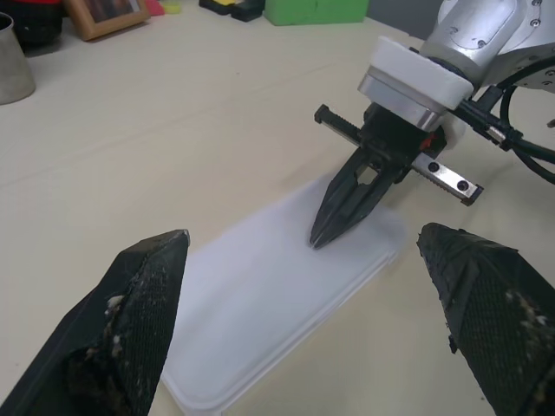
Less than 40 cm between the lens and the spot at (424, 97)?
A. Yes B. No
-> A
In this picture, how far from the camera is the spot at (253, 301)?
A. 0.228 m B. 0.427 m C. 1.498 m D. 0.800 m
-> A
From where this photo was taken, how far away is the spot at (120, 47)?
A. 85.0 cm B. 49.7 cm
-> B
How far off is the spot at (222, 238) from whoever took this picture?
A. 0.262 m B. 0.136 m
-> A
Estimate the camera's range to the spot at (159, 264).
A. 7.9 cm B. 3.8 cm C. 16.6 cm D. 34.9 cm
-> A
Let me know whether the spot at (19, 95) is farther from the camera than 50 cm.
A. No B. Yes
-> A
